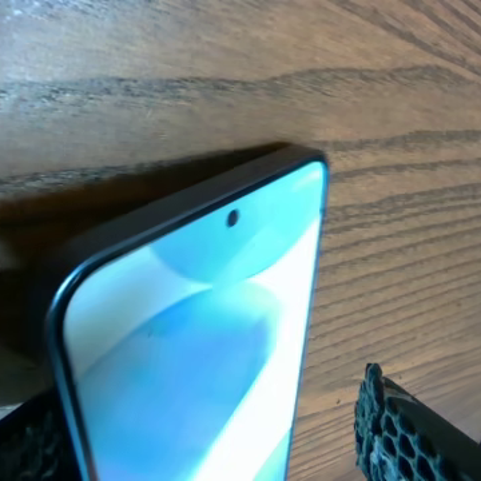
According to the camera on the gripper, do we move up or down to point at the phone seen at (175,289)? up
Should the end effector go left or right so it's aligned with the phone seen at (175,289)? left
